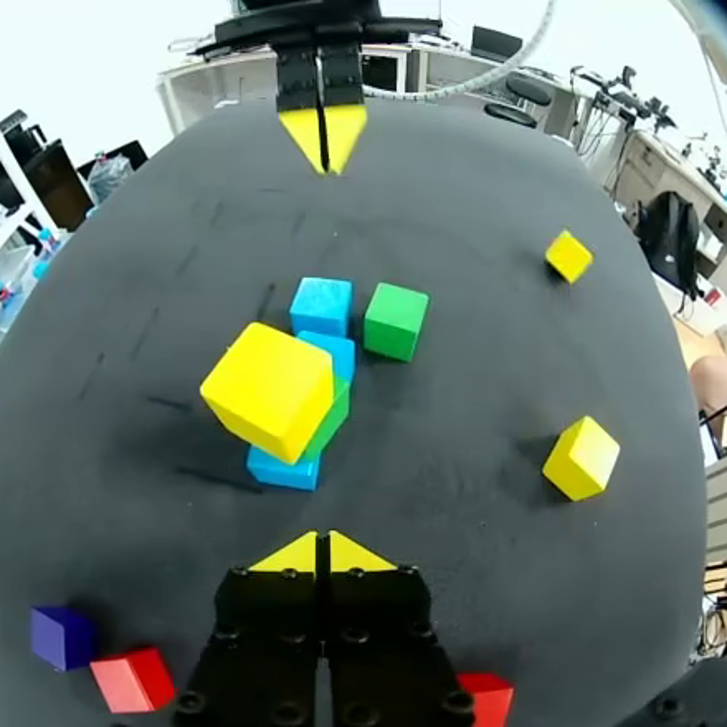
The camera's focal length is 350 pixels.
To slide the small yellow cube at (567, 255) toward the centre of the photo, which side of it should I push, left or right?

Right.

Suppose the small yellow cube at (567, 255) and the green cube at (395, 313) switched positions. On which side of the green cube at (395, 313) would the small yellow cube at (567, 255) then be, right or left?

Left.

